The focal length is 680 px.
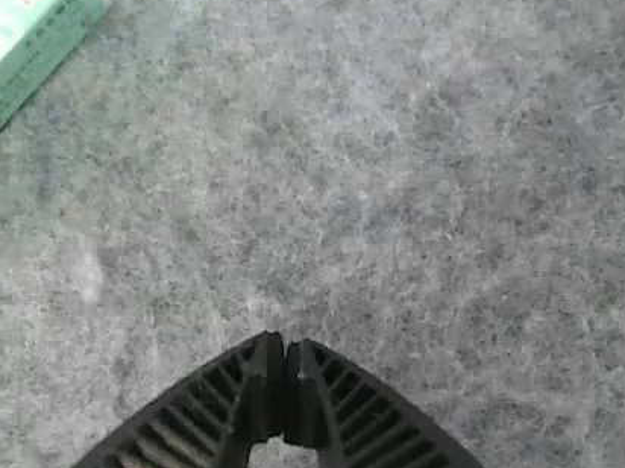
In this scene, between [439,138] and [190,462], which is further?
[439,138]

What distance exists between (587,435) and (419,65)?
8.3 cm

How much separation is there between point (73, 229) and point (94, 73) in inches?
1.30

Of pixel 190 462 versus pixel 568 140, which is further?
pixel 568 140

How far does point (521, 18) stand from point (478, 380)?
0.077 m

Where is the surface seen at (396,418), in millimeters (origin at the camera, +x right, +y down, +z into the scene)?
(13, 28, 104)

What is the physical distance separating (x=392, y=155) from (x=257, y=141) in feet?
0.093

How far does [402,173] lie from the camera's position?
0.465 ft

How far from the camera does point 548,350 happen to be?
136mm

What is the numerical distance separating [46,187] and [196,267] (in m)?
0.035

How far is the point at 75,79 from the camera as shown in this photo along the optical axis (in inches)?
5.74

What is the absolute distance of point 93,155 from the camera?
14.4cm

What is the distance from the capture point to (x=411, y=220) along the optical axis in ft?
0.460

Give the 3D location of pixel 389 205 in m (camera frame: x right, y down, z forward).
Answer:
(0.016, -0.006, 0.141)

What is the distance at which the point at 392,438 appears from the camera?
97 mm

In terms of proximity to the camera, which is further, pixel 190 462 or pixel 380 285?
pixel 380 285

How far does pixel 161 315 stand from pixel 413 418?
0.061 metres

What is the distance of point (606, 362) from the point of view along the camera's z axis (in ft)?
0.443

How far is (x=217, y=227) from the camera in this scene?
0.141m

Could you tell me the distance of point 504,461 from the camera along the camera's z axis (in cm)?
13.3

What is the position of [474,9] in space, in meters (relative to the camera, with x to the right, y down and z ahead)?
(0.035, -0.048, 0.146)
